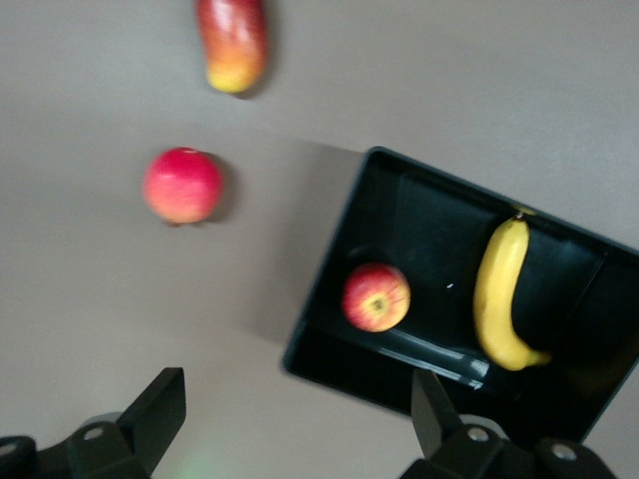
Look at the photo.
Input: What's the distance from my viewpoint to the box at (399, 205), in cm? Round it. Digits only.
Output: 44
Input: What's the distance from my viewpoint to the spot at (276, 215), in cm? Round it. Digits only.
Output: 45
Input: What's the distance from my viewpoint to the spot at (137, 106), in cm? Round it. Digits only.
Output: 43
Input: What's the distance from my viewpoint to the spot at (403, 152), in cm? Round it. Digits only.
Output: 43
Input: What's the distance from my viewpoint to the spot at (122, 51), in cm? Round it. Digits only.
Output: 42
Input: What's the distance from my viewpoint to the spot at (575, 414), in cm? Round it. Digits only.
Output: 41
